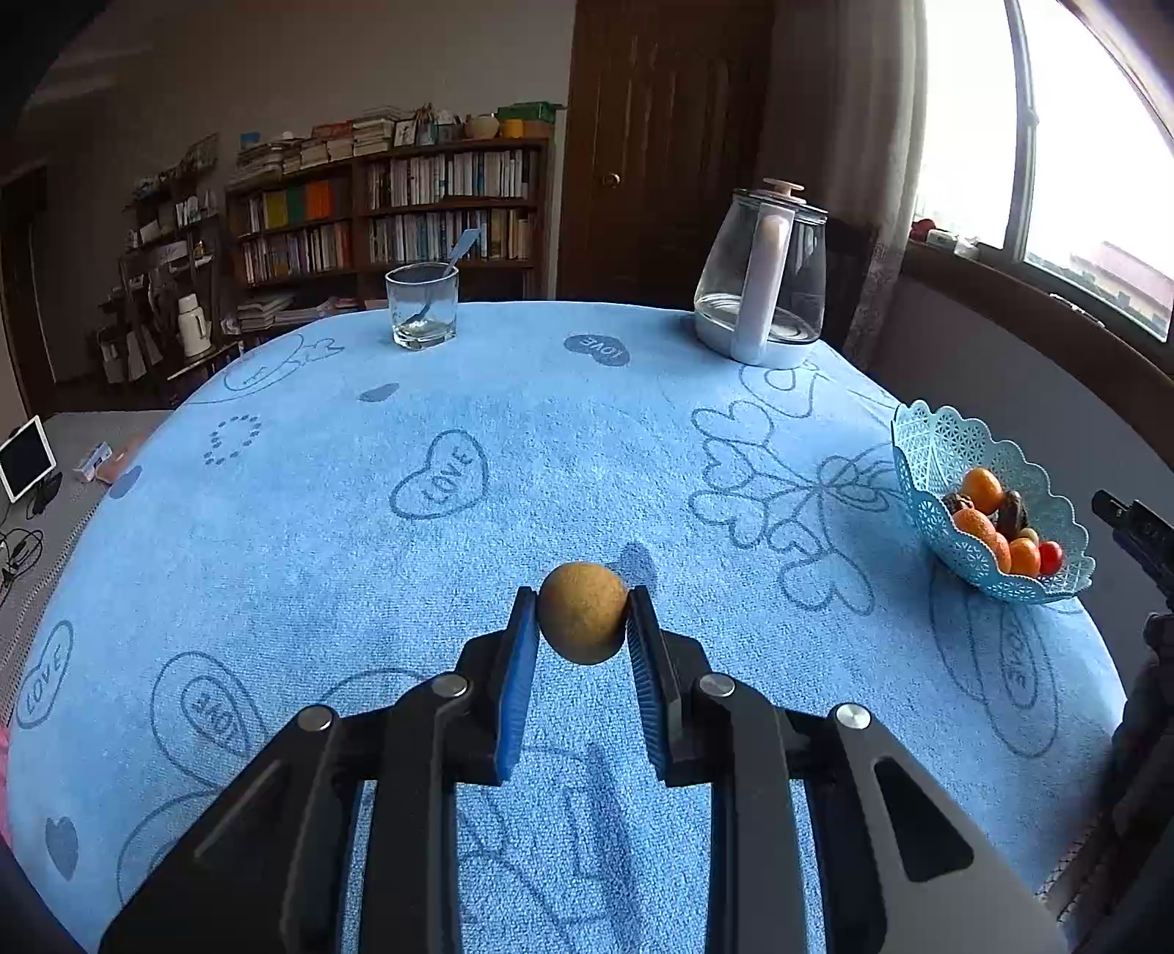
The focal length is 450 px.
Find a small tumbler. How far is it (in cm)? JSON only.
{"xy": [422, 293], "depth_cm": 39.2}
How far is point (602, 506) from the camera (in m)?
0.26
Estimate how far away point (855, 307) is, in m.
1.01
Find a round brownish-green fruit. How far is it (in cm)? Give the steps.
Pixel: (580, 597)
Edge pixels: (538, 610), (623, 616)
Span in the image = √((623 − 538)² + (616 − 610)²) = 85 px
Physical span ≈ 2.2 cm
Depth = focal length × physical span ÷ span in the image = 450 × 2.2 ÷ 85 = 11.6 cm
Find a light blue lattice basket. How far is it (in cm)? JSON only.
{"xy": [935, 448], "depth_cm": 31.0}
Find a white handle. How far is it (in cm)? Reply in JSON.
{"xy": [772, 233], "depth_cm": 33.5}
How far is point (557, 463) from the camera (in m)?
0.29
